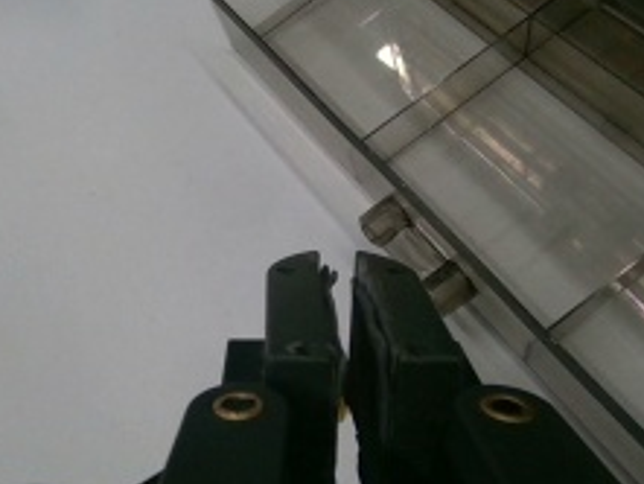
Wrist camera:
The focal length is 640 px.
[request] which one closer to camera, the smoky drawer box at x=590, y=126 or pixel x=389, y=383?
[reply] pixel x=389, y=383
[request] Which is closer to where the photo was taken from, pixel x=458, y=278 or pixel x=179, y=94?
[reply] pixel x=458, y=278
[request] Has pixel x=520, y=185 got more than 260 mm of space between it and the camera?
[reply] No
